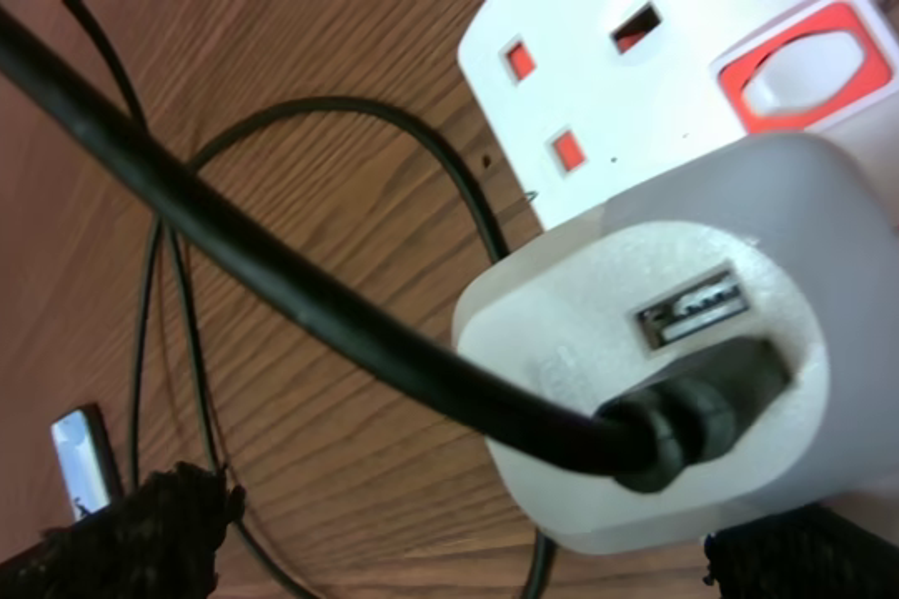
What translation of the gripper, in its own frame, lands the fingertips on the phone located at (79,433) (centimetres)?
Left: 25.9 centimetres; down: 15.1 centimetres; forward: 20.3 centimetres.

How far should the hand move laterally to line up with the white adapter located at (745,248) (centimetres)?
Right: 3.1 centimetres.

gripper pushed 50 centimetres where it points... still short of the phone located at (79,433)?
No.

